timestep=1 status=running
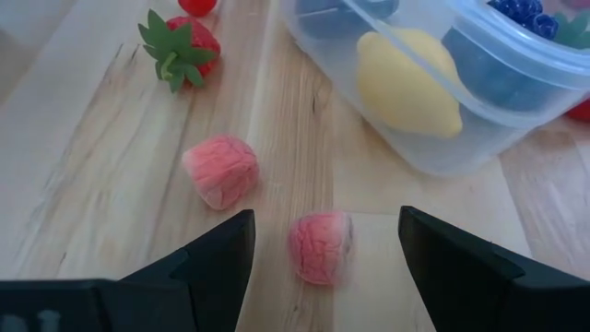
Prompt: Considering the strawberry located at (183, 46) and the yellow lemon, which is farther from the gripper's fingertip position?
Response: strawberry

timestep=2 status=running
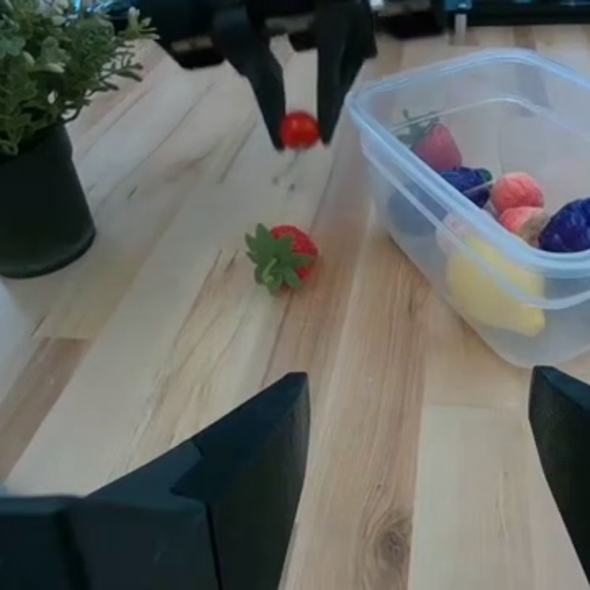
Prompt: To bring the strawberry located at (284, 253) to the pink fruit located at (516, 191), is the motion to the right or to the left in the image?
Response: right

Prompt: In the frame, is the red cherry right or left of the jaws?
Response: left

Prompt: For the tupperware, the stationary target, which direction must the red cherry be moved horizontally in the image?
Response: right

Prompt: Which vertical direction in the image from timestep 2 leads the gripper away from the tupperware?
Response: down

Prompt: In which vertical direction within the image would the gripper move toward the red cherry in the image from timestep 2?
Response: up

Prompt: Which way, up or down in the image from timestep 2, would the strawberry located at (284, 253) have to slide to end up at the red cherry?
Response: up

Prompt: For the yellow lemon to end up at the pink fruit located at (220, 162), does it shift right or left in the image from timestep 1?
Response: left

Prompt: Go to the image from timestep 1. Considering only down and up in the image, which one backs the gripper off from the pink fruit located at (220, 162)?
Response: down

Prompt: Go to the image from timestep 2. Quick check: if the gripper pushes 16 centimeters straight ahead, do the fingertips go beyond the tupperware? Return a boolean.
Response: False

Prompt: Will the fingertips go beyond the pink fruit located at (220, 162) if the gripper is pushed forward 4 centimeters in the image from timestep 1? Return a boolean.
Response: True

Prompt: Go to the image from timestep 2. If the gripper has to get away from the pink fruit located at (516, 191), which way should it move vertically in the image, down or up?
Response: down

